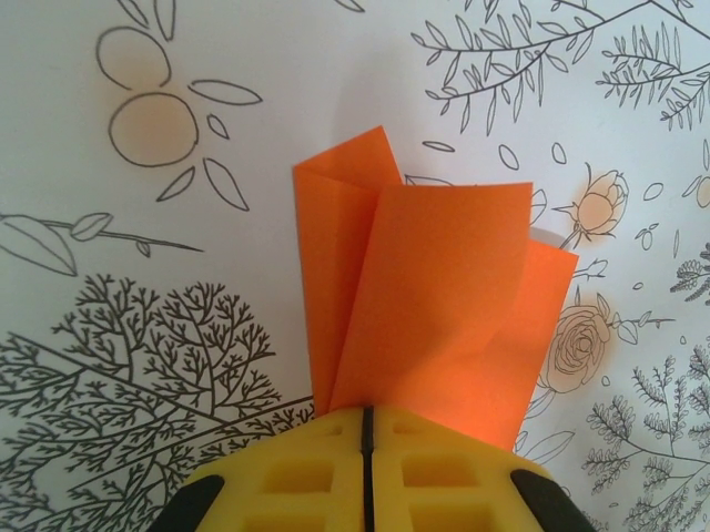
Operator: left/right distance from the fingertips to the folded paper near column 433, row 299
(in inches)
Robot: 0.5 in right
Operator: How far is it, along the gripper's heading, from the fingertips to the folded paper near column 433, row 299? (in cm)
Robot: 0.6 cm
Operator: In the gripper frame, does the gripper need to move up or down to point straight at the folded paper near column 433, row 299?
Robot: up
